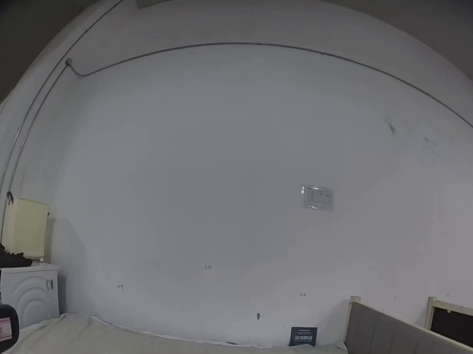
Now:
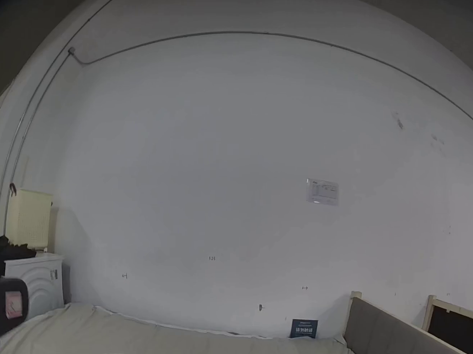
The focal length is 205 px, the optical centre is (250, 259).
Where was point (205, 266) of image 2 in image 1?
[201, 275]
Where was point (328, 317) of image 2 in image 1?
[327, 323]
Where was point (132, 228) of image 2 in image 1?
[128, 238]
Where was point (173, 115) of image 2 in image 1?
[168, 125]
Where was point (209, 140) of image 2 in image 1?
[203, 149]
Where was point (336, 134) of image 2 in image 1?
[329, 140]
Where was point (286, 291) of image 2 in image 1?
[283, 299]
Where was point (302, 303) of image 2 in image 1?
[300, 311]
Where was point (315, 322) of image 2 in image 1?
[315, 330]
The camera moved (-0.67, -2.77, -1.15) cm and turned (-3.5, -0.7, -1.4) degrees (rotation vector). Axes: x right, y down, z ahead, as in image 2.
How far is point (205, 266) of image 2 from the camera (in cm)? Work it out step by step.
In image 1: (201, 275)
Lens distortion: small
Without the rotation = (201, 275) rotated by (3.5, 0.7, 1.4) degrees = (204, 261)
Shift in y = 261 - 266 = -5 px, too small to triangulate
Depth by eye ≈ 129.1 cm
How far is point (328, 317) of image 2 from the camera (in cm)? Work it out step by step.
In image 1: (327, 323)
Lens distortion: too large to triangulate
Depth by eye ≈ 129.7 cm
